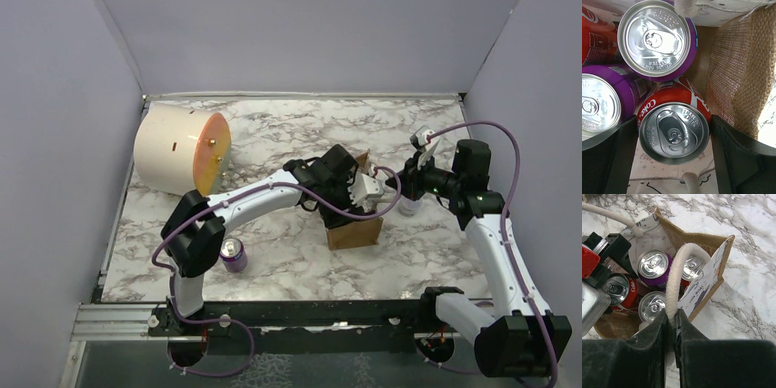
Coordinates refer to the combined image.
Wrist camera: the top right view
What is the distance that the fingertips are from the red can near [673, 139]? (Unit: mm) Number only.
37
